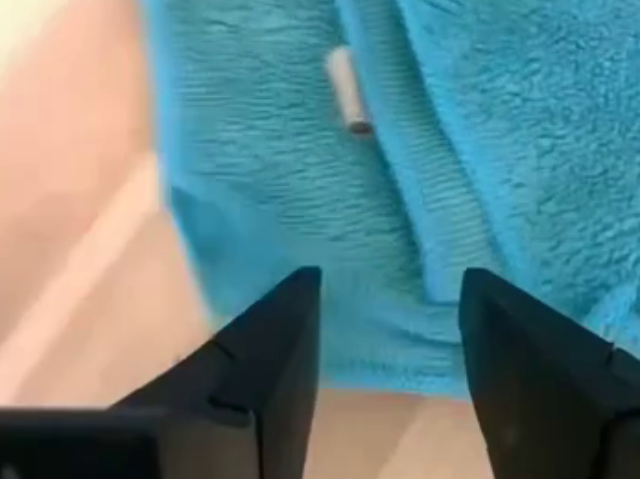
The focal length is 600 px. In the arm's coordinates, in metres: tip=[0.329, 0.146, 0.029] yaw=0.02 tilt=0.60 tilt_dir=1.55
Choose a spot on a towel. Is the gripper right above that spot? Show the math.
Towel: at (519, 116)
Where the gripper would land: (381, 309)
Error right in the image ≈ 0.033 m
Error up in the image ≈ 0.045 m
Image right, in the arm's axes = (cos(yaw), sin(yaw)) = (cos(0.02), sin(0.02)) = (1.000, 0.020)
Image up, in the arm's axes = (-sin(yaw), cos(yaw)) = (-0.020, 1.000)
Move = error right × image right + error up × image up = 0.033 × (1.000, 0.020) + 0.045 × (-0.020, 1.000) = (0.032, 0.046) m
Goal = tip + move = (0.329, 0.146) + (0.032, 0.046) = (0.361, 0.192) m
Length of the move = √(0.032² + 0.046²) = 0.056 m
Lined up (within 0.02 m)? 0.056 ≥ 0.02, so no
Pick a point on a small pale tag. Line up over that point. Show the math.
Small pale tag: at (347, 91)
Where the gripper would land: (381, 309)
Error right in the image ≈ -0.007 m
Error up in the image ≈ 0.051 m
Image right, in the arm's axes = (cos(yaw), sin(yaw)) = (cos(0.02), sin(0.02)) = (1.000, 0.020)
Image up, in the arm's axes = (-sin(yaw), cos(yaw)) = (-0.020, 1.000)
Move = error right × image right + error up × image up = -0.007 × (1.000, 0.020) + 0.051 × (-0.020, 1.000) = (-0.008, 0.051) m
Goal = tip + move = (0.329, 0.146) + (-0.008, 0.051) = (0.321, 0.197) m
Length of the move = √((-0.008)² + 0.051²) = 0.052 m
Lined up before the move (within 0.02 m)? 0.052 ≥ 0.02, so no
